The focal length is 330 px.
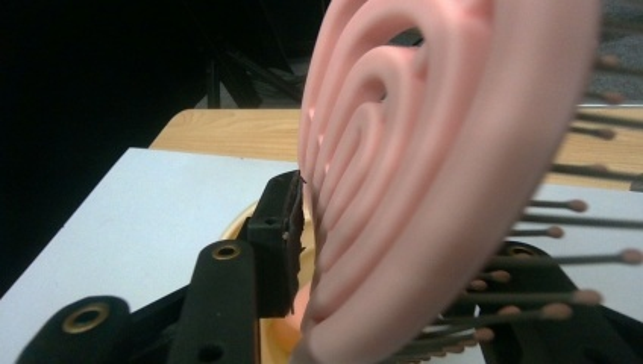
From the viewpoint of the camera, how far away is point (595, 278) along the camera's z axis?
187 mm

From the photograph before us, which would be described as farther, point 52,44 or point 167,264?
point 52,44

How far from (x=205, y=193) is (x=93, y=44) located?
2.829 feet

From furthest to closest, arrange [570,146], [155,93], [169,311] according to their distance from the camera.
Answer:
[155,93] → [570,146] → [169,311]

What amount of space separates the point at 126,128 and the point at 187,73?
33.4 cm

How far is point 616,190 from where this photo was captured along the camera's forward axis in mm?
213

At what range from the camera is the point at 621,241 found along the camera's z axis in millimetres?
194

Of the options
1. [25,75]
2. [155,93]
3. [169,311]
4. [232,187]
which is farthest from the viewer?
[155,93]

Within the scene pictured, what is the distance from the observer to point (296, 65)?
148.2 centimetres

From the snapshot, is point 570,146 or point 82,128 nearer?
point 570,146

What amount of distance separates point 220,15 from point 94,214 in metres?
1.107

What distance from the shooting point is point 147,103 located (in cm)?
107.8

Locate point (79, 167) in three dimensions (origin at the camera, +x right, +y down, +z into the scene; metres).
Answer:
(-0.667, -0.039, 0.905)

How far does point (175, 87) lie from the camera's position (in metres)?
1.179

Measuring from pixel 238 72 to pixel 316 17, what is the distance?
1.263 ft

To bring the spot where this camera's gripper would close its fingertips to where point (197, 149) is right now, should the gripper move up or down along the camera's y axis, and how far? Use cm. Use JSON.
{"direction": "up", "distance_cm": 4.8}

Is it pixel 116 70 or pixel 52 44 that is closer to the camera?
pixel 52 44

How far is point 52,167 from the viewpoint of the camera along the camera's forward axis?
848mm

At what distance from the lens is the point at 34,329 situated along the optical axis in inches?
11.90

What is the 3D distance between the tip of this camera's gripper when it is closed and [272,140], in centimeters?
28.8

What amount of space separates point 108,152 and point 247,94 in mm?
621

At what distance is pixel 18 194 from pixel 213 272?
1018 millimetres

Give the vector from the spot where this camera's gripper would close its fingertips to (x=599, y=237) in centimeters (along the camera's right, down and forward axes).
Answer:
(16.0, 2.7, 8.6)

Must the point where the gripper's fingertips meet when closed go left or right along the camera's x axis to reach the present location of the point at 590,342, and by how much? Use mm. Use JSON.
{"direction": "right", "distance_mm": 32}

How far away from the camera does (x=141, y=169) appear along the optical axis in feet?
1.333

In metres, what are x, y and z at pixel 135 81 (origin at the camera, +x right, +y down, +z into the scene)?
(-0.582, -0.316, 1.030)

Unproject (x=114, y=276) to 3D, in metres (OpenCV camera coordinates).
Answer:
(-0.195, 0.090, 0.310)
